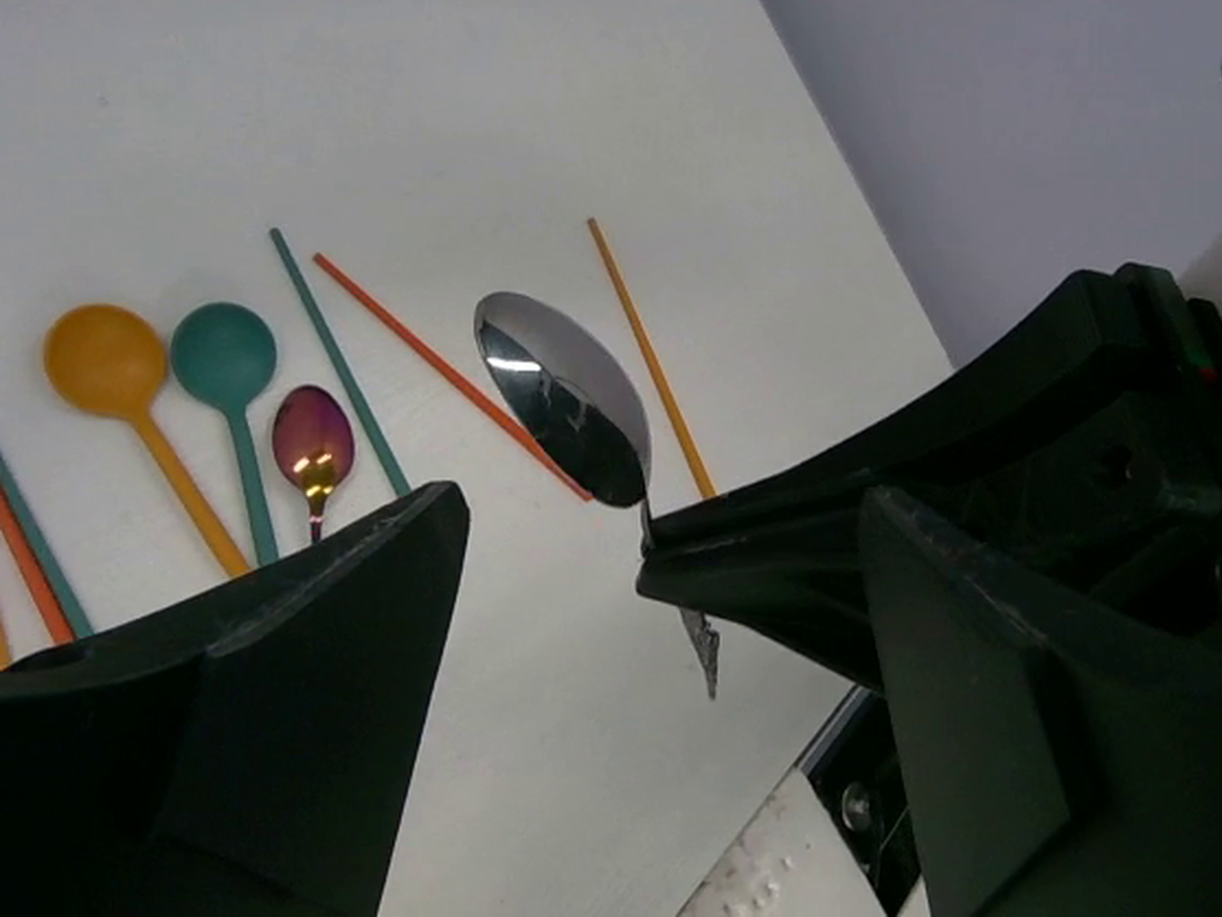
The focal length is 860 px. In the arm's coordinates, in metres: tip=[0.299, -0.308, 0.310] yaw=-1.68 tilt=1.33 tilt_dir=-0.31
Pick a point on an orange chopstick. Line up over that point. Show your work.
Orange chopstick: at (391, 323)
Where the gripper would land: (253, 636)
Gap right in the image ≈ 0.036 m
Gap up in the image ≈ 0.153 m
Image right, in the arm's axes = (cos(yaw), sin(yaw)) = (cos(-1.68), sin(-1.68)) = (-0.109, -0.994)
Image up, in the arm's axes = (-sin(yaw), cos(yaw)) = (0.994, -0.109)
Move = gap right × image right + gap up × image up = 0.036 × (-0.109, -0.994) + 0.153 × (0.994, -0.109) = (0.148, -0.052) m
Target = tip + move = (0.299, -0.308) + (0.148, -0.052) = (0.447, -0.360) m
Distance to move = √(0.148² + (-0.052)²) = 0.157 m
Lined up before moving (within 0.02 m)? 0.157 ≥ 0.02, so no
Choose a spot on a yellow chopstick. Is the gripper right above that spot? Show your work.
Yellow chopstick: at (611, 268)
Where the gripper would land: (253, 636)
Gap right in the image ≈ 0.159 m
Gap up in the image ≈ 0.227 m
Image right, in the arm's axes = (cos(yaw), sin(yaw)) = (cos(-1.68), sin(-1.68)) = (-0.109, -0.994)
Image up, in the arm's axes = (-sin(yaw), cos(yaw)) = (0.994, -0.109)
Move = gap right × image right + gap up × image up = 0.159 × (-0.109, -0.994) + 0.227 × (0.994, -0.109) = (0.208, -0.183) m
Target = tip + move = (0.299, -0.308) + (0.208, -0.183) = (0.507, -0.491) m
Distance to move = √(0.208² + (-0.183)²) = 0.277 m
Lined up (within 0.02 m)? 0.277 ≥ 0.02, so no
